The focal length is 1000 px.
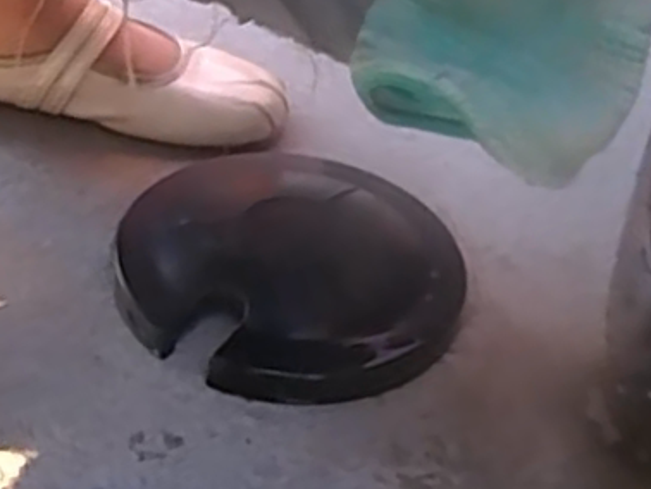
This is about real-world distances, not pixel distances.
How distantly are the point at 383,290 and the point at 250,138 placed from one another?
16.5cm

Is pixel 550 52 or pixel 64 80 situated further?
pixel 64 80

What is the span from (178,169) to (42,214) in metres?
0.085

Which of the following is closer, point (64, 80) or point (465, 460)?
point (465, 460)

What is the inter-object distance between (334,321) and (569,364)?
12.0 cm

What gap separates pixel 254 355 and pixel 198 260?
0.059m

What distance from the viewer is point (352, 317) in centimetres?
48.7

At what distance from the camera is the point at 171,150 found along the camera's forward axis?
0.612 metres

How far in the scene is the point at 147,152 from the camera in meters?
0.610

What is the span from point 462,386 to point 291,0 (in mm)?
207

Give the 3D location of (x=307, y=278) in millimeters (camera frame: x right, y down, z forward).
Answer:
(-9, 17, 493)

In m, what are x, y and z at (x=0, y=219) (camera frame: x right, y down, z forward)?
(-0.180, -0.014, 0.544)

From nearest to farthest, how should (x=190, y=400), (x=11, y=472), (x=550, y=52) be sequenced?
(x=550, y=52)
(x=11, y=472)
(x=190, y=400)

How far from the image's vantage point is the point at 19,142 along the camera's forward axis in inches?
24.01

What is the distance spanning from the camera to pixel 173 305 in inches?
18.90

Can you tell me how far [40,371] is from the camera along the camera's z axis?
458mm

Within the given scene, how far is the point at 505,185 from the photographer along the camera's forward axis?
632 mm

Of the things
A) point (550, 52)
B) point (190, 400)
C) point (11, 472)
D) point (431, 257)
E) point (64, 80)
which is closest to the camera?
point (550, 52)

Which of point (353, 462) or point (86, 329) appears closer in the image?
point (353, 462)

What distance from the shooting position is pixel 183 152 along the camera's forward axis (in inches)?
24.20

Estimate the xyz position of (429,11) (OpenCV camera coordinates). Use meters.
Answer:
(0.027, -0.061, 0.265)

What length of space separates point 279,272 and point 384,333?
0.059 metres

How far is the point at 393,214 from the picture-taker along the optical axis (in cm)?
55.3
